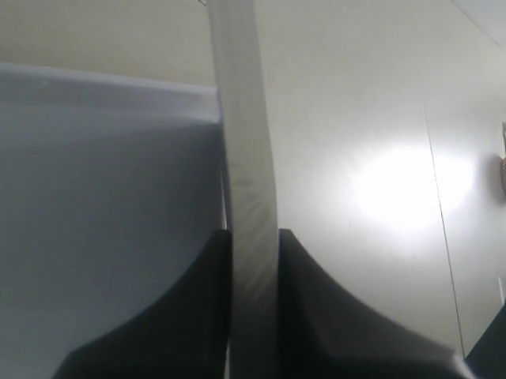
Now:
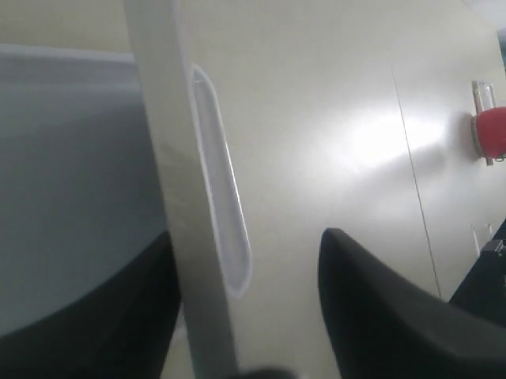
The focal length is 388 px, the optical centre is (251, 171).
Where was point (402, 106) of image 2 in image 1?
[431, 144]
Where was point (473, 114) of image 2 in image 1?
[503, 157]
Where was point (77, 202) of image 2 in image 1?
[119, 219]
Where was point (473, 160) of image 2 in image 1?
[501, 204]
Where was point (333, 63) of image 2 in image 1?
[366, 98]
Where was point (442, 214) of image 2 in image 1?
[468, 257]
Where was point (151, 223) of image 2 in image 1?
[185, 245]
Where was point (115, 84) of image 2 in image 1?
[162, 109]
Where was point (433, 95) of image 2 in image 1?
[463, 135]
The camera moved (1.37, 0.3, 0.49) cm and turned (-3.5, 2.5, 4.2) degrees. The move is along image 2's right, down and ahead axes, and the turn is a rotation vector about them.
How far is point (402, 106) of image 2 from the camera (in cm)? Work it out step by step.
Match in image 1: (431, 144)
Lens distortion: small
Without the rotation = (431, 144) rotated by (3.5, -2.5, -4.2) degrees = (409, 108)
Shift in x = 409 − 402 = 7 px, too small to triangulate
Depth ≈ 64.7 cm
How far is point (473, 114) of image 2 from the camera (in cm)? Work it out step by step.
Match in image 1: (503, 157)
Lens distortion: small
Without the rotation = (503, 157) rotated by (3.5, -2.5, -4.2) degrees = (478, 116)
Shift in x = 478 − 473 = 5 px, too small to triangulate
Depth ≈ 100.3 cm
